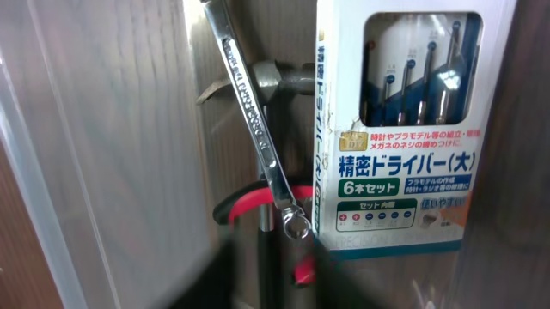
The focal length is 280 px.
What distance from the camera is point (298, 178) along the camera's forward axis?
0.16 meters

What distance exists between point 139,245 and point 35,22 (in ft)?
0.55

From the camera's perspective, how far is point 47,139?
20.0 cm

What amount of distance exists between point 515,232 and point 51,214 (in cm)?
32.9

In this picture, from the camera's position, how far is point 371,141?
0.403 feet

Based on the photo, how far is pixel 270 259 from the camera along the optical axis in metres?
0.19

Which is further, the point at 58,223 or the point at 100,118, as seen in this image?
the point at 58,223

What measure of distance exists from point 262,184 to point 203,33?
9.3cm

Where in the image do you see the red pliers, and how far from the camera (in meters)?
(245, 204), 0.156 meters

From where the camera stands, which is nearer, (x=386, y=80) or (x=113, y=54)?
(x=386, y=80)

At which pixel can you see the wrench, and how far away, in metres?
(253, 112), 0.141 metres

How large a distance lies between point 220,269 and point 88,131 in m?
0.17

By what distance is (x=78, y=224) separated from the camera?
0.22 m

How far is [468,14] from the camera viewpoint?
110 millimetres

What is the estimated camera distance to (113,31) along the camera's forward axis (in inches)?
6.54

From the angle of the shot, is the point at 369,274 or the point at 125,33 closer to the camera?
the point at 125,33

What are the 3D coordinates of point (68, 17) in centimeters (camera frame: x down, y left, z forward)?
(-8.3, 12.4, 16.8)

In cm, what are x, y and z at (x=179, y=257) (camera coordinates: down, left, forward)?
(8.2, 7.3, 21.6)

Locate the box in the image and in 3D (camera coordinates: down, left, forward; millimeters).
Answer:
(404, 129), at (-11, -58, 122)

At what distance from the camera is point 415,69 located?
11.6 cm
